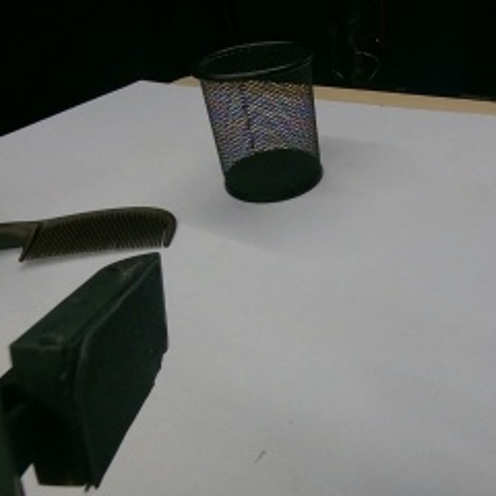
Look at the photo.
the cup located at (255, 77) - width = 7.6 cm
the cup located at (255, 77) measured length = 12.8 cm
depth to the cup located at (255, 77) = 28.8 cm
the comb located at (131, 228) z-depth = 33.4 cm
